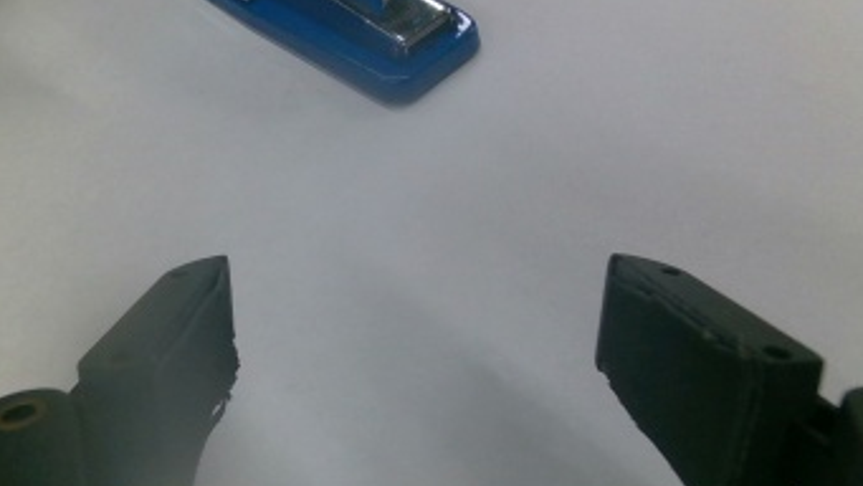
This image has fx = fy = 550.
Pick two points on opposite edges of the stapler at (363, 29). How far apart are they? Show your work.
Real size: about 9.2 cm
Opposite edges: (251, 29), (477, 29)
Size in the image = 477 - 251 = 226 px
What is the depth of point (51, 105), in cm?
22.0
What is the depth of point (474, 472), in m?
0.13
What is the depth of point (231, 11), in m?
0.23
